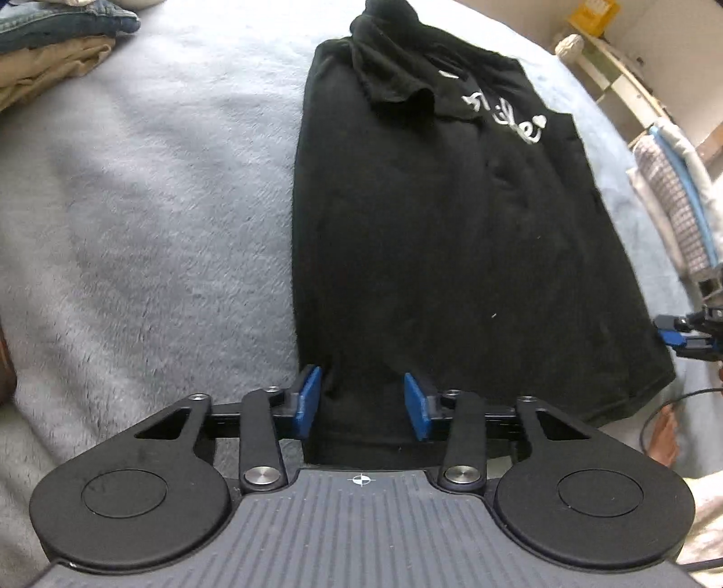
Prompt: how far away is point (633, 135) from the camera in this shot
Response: The depth is 96.8 centimetres.

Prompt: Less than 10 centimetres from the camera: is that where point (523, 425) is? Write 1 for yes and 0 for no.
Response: 1

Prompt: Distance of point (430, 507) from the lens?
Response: Roughly 5.1 centimetres.

